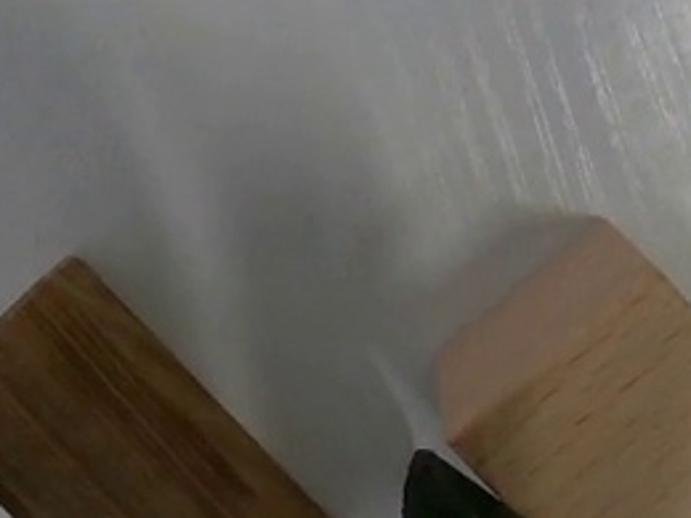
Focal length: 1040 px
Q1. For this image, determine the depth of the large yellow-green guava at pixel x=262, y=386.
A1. I can't see the large yellow-green guava here.

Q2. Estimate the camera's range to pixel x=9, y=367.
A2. 13.4 centimetres.

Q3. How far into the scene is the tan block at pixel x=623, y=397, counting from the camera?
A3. 12.0 centimetres.

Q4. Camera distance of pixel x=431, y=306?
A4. 14.4 centimetres.

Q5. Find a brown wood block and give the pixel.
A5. x=131, y=471

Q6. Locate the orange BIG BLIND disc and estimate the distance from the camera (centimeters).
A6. I don't see the orange BIG BLIND disc anywhere in the frame.

